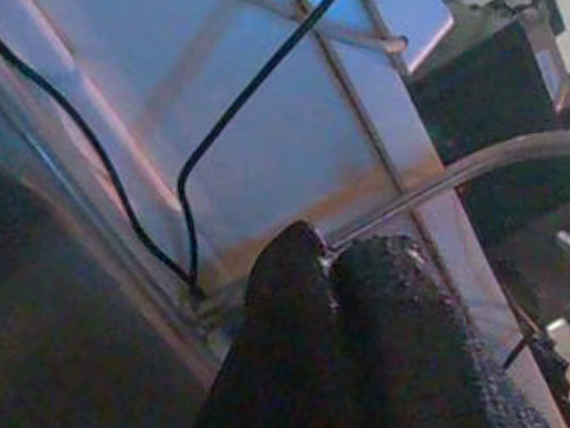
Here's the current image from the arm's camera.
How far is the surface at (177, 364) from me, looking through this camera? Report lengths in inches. I'd estimate 20.7 inches.
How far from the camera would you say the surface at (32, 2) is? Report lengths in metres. Around 0.476 metres.
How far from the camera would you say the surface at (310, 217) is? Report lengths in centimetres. Depth: 60.1 centimetres.
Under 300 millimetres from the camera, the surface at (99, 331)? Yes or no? No.
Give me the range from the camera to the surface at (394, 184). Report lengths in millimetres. Looks like 593 millimetres.
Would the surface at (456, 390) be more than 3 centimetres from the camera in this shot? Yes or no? Yes.
